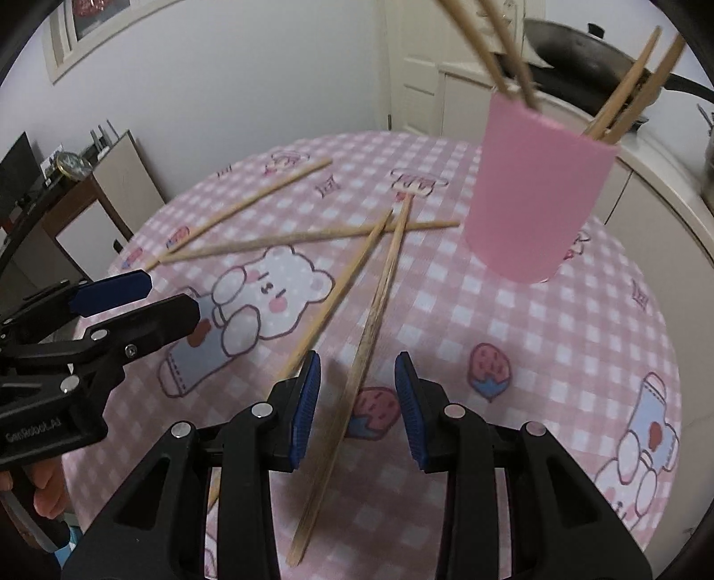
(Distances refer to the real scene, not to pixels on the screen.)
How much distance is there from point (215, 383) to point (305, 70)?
1540 mm

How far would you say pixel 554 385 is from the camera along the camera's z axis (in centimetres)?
12.1

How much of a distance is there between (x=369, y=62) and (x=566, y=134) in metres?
1.630

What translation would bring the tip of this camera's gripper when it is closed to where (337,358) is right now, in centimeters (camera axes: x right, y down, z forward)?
(-1.1, 0.0, 1.8)

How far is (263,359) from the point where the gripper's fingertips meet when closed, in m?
0.058

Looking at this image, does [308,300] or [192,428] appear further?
[308,300]

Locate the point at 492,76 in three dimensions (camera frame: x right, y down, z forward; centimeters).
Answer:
(6.6, -10.4, 9.1)

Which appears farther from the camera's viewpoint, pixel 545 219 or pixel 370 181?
pixel 370 181

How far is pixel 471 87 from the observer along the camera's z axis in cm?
35.7

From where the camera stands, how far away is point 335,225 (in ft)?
0.685

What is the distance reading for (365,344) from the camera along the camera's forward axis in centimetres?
15.0

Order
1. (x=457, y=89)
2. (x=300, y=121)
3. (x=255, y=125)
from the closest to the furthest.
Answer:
(x=457, y=89), (x=255, y=125), (x=300, y=121)

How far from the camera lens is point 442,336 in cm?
14.8

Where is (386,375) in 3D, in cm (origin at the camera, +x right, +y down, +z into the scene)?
(1.6, 4.4, 13.9)

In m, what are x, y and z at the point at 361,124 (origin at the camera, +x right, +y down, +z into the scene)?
(0.036, -1.022, 1.477)

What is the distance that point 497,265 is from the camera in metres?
0.166

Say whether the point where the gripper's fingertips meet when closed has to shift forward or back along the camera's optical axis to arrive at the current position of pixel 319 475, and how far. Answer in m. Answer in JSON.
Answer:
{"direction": "back", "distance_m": 0.019}

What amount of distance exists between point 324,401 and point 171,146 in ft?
5.047

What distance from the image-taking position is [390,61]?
3.592 feet

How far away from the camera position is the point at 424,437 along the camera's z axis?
0.221 ft

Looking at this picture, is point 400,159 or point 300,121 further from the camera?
point 300,121

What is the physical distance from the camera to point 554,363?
12.8 cm

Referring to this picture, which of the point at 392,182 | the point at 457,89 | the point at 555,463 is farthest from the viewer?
the point at 457,89

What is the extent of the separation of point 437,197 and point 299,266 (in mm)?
128

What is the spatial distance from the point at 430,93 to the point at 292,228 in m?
1.265

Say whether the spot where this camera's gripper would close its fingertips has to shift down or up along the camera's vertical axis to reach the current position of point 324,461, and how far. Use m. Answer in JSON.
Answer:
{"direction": "down", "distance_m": 0.045}

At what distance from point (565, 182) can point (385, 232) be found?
12.9 centimetres
